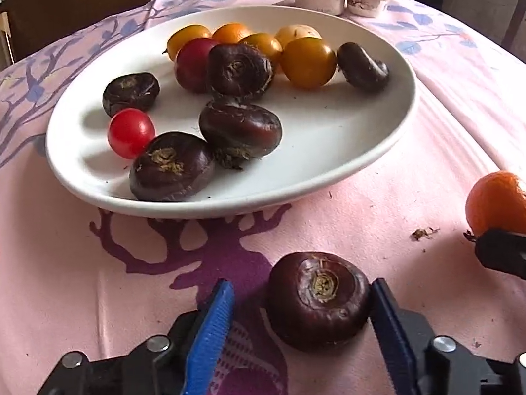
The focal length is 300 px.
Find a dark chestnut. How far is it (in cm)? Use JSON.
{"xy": [319, 295], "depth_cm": 11.0}
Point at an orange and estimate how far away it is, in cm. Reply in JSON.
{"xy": [500, 201], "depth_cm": 11.3}
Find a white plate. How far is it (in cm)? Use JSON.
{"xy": [338, 130], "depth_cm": 18.1}
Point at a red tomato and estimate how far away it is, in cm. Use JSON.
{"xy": [130, 132], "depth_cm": 14.3}
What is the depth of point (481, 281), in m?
0.132
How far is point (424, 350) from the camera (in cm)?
7.5
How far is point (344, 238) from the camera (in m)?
0.146
